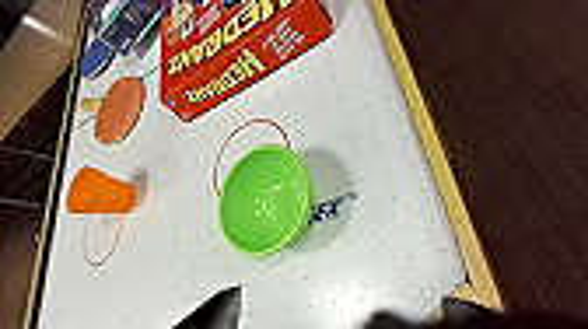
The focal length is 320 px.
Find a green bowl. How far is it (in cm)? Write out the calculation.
Location: (264, 201)
Opposite edges: (222, 199), (309, 199)
Apparent span = 309 − 222 = 87 px
Real span ≈ 9.1 cm
Distance from the camera = focal length × real span / apparent span = 320 × 9.1 / 87 = 33.5 cm
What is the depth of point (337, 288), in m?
0.275
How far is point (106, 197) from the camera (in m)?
0.476
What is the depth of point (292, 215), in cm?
32.3
